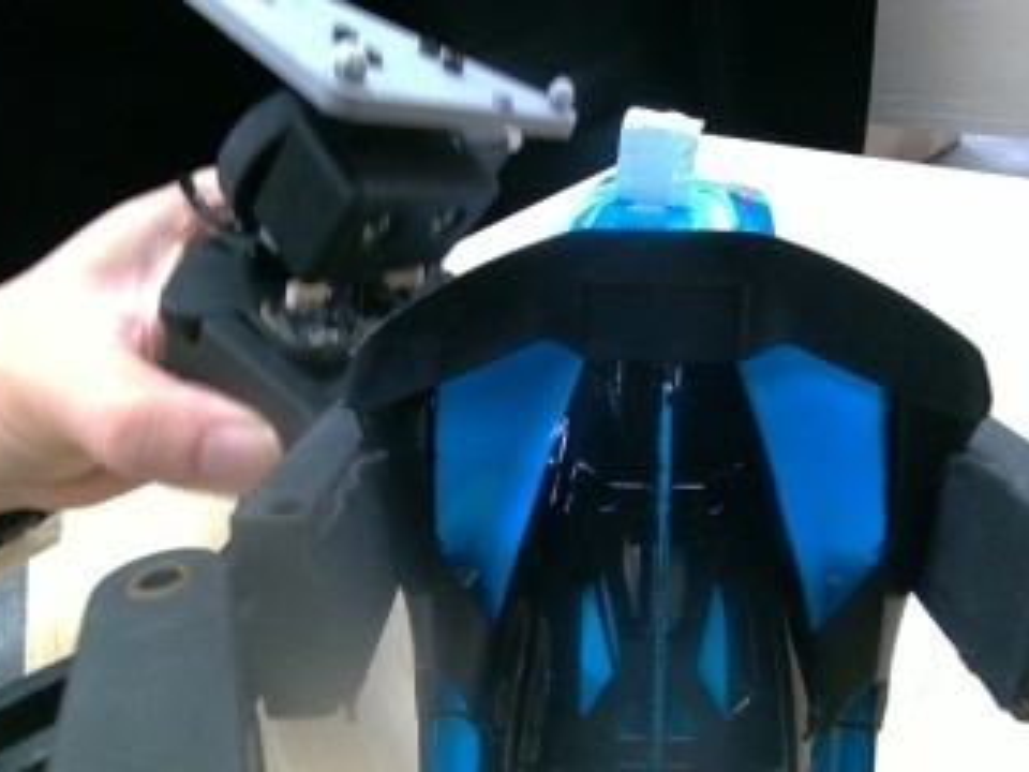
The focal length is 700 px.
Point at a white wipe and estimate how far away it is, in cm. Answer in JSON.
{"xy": [660, 136], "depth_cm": 31.9}
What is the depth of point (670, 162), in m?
0.327
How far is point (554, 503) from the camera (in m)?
0.083
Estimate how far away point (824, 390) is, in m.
0.076
